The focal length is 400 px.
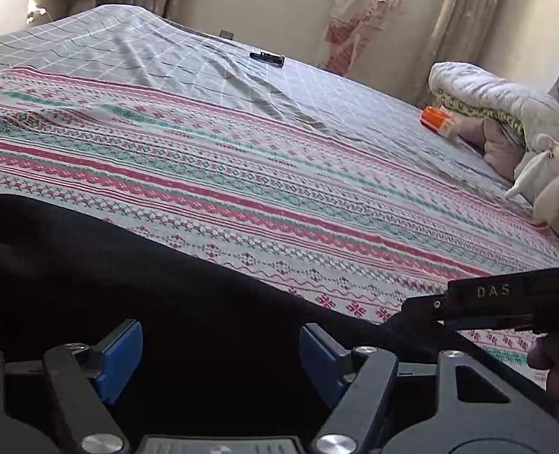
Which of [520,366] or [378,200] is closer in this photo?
[520,366]

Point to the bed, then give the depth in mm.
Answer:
(233, 172), 459 mm

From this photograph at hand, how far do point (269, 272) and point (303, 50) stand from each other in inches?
94.45

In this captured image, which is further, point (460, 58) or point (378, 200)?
point (460, 58)

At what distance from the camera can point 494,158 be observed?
1214mm

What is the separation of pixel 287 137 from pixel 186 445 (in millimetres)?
604

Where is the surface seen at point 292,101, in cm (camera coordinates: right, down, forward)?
(3.4, -27.6, 85.2)

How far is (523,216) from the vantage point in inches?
33.11

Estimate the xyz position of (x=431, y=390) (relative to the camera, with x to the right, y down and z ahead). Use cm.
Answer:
(3.8, 3.9, 8.6)

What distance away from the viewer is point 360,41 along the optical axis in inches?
90.92

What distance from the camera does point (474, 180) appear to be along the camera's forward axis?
912 millimetres

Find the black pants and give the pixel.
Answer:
(31, 279)

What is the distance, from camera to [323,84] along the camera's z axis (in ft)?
4.07

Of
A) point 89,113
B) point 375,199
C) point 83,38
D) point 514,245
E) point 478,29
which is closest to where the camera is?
point 89,113

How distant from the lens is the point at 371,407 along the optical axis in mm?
74

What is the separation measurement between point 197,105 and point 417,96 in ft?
7.36

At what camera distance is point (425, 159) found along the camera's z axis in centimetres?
85.4

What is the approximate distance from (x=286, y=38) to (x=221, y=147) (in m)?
2.16

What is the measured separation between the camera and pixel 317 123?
2.475 ft
